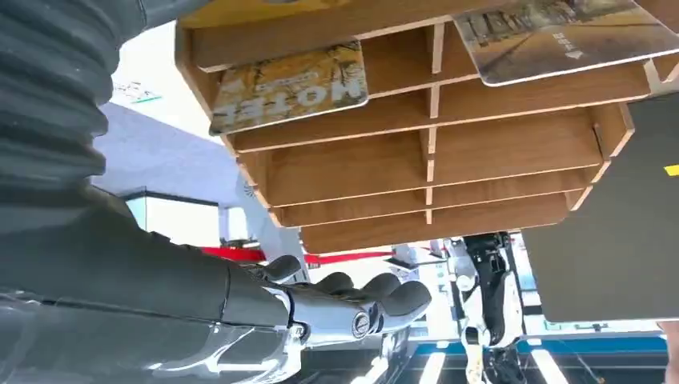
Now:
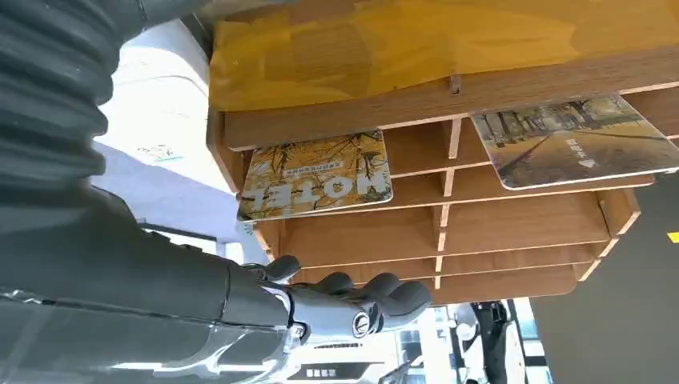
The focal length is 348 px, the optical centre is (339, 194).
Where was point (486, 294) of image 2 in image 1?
[479, 228]
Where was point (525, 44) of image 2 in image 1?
out of view
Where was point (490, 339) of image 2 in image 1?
[489, 288]
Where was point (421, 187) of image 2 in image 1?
[406, 110]
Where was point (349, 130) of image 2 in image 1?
[324, 41]
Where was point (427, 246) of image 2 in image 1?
[416, 176]
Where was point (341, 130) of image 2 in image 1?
[316, 41]
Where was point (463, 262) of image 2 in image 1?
[454, 194]
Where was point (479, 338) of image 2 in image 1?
[478, 288]
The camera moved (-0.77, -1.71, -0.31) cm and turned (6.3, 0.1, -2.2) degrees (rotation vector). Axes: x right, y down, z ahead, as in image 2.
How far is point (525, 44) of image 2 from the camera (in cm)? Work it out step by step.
Match in image 1: out of view, so can't triangulate
Depth ≈ 13.4 cm
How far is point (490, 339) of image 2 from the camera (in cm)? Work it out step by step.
Match in image 1: (489, 288)
Lens distortion: small
Without the rotation = (489, 288) rotated by (-6.3, -0.1, 2.2) degrees = (489, 336)
Parallax in y = 336 - 339 = -3 px, too small to triangulate
Depth ≈ 186.0 cm
